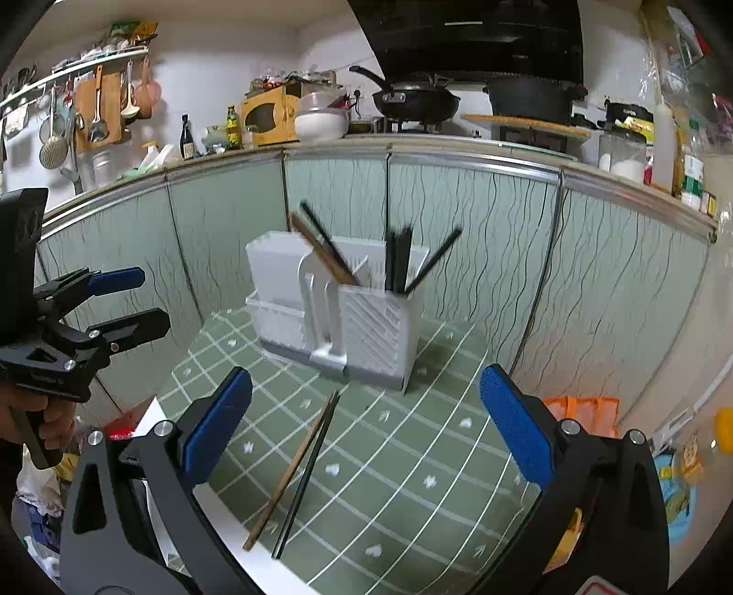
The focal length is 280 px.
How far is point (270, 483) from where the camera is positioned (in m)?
0.248

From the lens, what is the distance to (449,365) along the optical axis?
411 millimetres

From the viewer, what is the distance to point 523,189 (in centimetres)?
51.7

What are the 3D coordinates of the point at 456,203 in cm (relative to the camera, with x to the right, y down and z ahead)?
(22.4, -21.5, 63.3)

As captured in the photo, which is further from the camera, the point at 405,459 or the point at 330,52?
the point at 330,52

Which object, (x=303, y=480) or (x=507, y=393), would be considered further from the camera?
(x=303, y=480)

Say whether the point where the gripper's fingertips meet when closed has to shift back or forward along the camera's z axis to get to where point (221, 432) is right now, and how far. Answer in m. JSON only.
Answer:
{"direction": "back", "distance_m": 0.051}

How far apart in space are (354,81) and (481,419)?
5.106ft

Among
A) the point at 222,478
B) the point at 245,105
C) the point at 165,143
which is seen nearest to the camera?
the point at 222,478

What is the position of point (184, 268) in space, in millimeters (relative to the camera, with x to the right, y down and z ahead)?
(-565, -74, 754)

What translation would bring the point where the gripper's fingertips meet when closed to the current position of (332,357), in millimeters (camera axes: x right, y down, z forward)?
(-44, 51, 244)

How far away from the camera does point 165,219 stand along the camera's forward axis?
652mm

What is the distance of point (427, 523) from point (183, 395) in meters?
0.374

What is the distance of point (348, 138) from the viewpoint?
29.63 inches

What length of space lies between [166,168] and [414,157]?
691 mm

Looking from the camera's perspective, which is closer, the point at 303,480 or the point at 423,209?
the point at 303,480

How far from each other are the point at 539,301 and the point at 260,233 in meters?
0.917

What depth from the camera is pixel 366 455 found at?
286 millimetres

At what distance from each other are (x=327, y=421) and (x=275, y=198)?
0.862m

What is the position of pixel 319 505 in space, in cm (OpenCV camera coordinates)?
(-4.7, 22.3, 23.0)

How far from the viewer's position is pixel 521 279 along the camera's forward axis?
0.603 m

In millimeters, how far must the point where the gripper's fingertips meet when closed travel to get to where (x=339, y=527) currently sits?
216

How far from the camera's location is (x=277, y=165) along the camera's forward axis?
0.920 meters

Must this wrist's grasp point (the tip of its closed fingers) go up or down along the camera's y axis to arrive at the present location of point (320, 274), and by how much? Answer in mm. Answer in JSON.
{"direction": "up", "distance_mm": 57}

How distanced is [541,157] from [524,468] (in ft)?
2.027

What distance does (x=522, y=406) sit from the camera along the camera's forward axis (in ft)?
0.255

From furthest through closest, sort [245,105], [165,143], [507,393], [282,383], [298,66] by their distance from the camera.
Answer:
[298,66]
[245,105]
[165,143]
[282,383]
[507,393]
